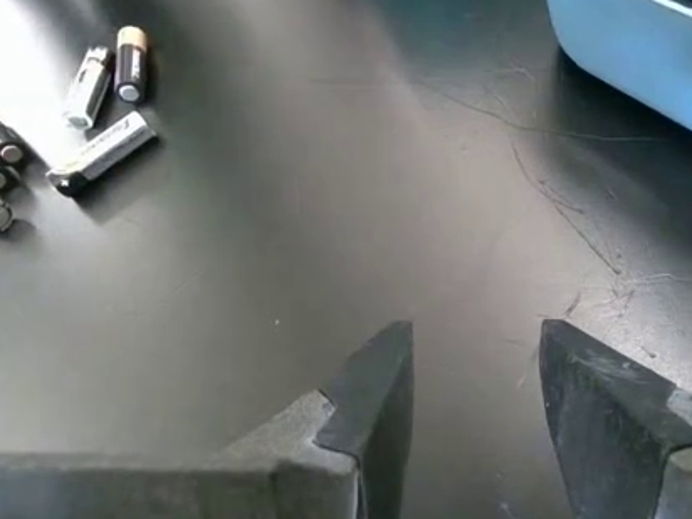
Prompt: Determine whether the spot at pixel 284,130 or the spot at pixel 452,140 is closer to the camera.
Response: the spot at pixel 452,140

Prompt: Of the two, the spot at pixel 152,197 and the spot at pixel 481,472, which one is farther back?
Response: the spot at pixel 152,197

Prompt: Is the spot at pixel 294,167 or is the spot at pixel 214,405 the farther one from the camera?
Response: the spot at pixel 294,167

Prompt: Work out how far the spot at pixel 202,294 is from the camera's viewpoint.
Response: 21.6 centimeters

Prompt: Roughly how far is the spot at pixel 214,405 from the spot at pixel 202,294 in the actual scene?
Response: 4.4 centimeters

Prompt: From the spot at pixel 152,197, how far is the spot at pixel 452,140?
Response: 13.5 centimeters

